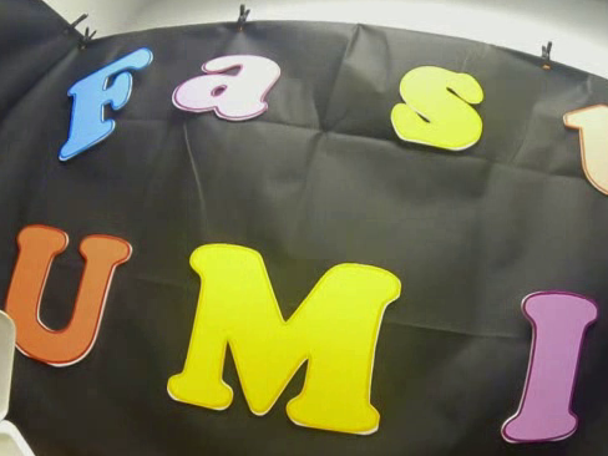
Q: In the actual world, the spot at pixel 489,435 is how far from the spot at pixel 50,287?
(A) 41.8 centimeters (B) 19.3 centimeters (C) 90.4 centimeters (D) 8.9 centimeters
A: (C)
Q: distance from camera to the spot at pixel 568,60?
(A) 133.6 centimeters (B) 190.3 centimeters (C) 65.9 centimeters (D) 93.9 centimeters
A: (D)
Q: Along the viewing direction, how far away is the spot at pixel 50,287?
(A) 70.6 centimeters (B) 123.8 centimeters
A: (A)
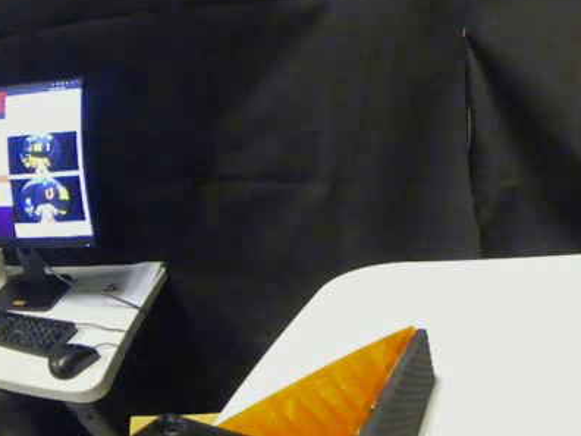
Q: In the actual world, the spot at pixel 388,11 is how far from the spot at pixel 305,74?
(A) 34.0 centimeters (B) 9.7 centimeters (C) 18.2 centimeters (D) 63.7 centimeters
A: (C)
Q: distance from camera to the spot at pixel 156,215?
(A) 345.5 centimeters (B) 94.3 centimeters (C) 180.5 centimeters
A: (B)
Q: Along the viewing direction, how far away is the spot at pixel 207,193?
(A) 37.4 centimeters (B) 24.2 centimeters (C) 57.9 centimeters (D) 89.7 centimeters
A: (D)
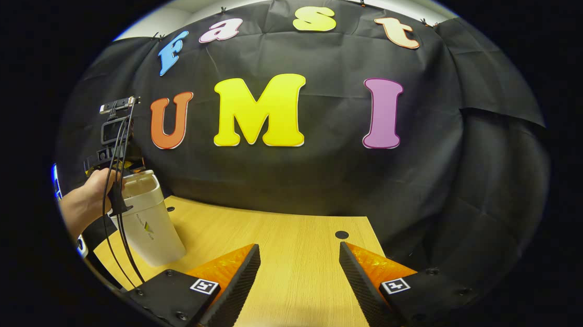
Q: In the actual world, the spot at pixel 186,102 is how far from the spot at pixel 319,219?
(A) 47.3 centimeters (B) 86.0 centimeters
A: (B)
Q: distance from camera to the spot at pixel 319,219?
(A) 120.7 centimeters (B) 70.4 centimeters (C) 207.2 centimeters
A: (B)
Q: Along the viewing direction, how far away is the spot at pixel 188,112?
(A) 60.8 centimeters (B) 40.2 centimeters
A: (A)
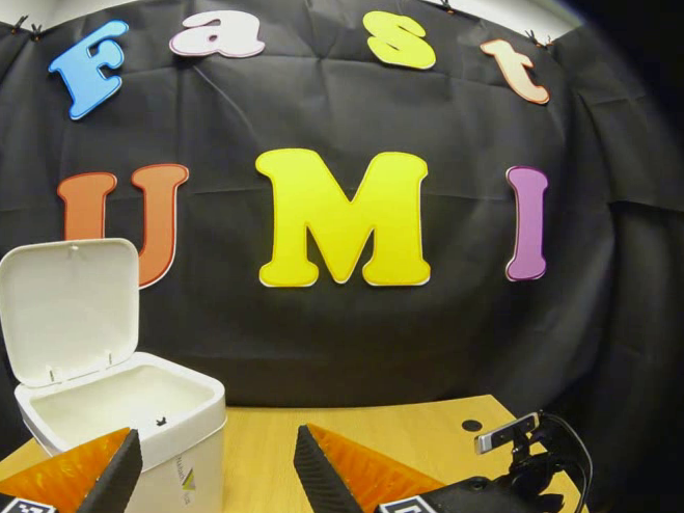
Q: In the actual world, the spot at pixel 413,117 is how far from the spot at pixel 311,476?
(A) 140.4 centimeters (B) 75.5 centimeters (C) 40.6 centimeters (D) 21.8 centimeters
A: (B)
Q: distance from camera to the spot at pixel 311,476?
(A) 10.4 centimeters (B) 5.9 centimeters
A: (A)
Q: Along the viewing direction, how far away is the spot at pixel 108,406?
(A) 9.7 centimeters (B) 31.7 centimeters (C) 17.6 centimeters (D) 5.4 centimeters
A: (B)
